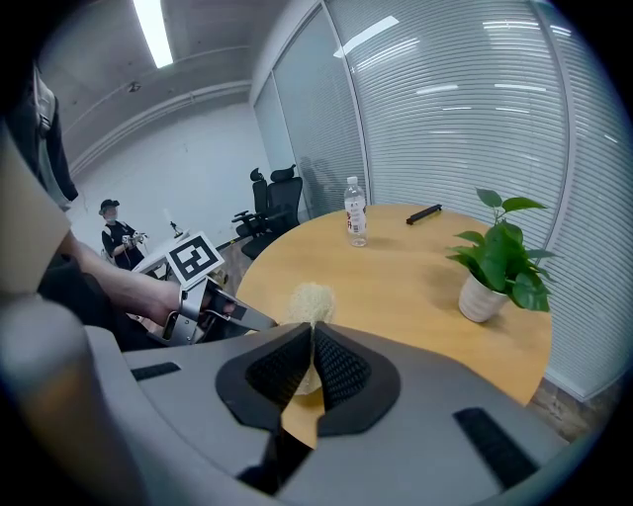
Give the pixel coordinates of the sponge.
(309, 299)
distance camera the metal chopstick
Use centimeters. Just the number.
Metal chopstick not visible.
